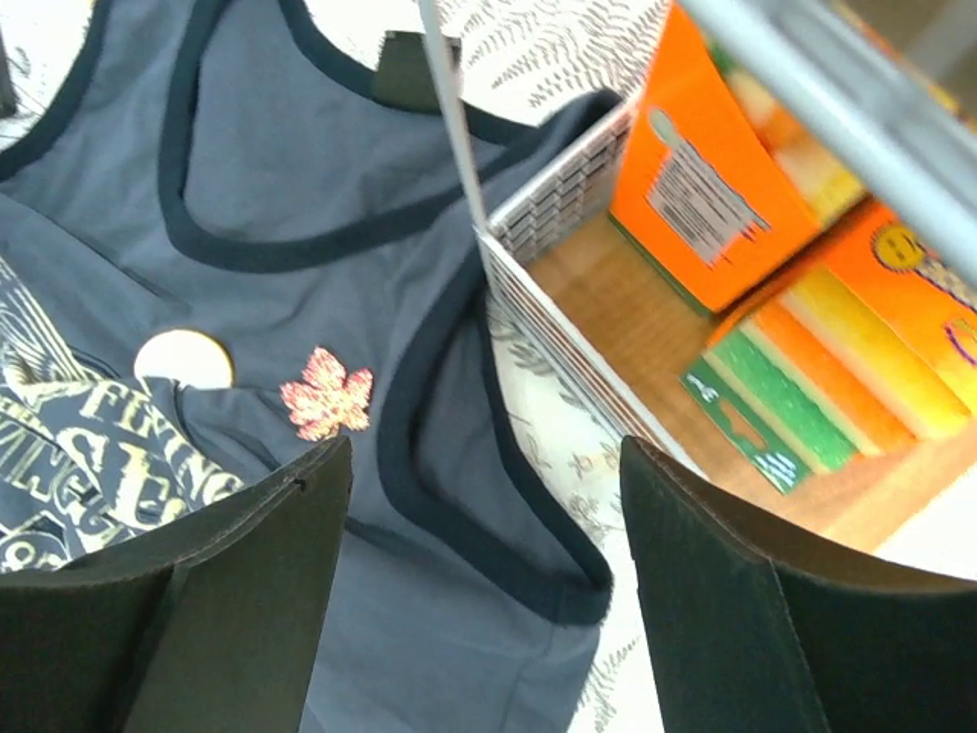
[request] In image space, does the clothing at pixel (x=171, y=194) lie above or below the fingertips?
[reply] above
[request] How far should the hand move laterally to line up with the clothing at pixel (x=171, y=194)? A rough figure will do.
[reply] left by 161 millimeters
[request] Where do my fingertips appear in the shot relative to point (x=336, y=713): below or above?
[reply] above
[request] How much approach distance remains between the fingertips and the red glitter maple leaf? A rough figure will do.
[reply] 89 millimeters
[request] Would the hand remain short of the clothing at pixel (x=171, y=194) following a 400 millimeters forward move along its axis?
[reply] no
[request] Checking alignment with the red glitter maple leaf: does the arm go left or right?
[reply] left
